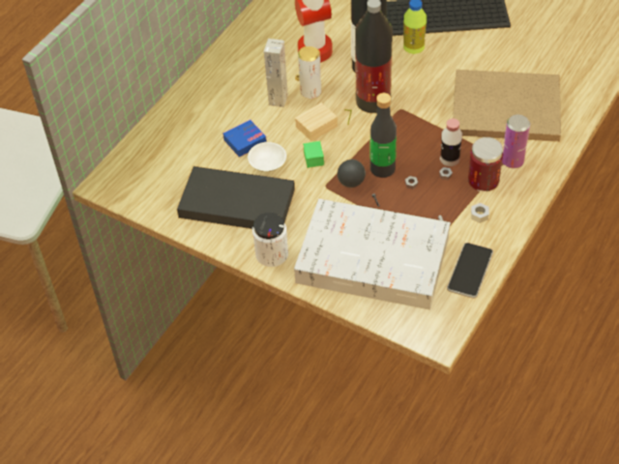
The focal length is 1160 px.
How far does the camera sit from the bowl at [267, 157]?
approximately 278 centimetres
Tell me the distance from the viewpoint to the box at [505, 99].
approximately 284 centimetres
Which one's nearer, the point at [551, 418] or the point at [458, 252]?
the point at [458, 252]
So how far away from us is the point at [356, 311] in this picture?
approximately 249 centimetres
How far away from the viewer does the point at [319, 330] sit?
approximately 345 centimetres
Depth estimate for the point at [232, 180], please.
approximately 270 centimetres
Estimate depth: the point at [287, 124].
approximately 285 centimetres
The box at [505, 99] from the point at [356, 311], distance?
approximately 72 centimetres
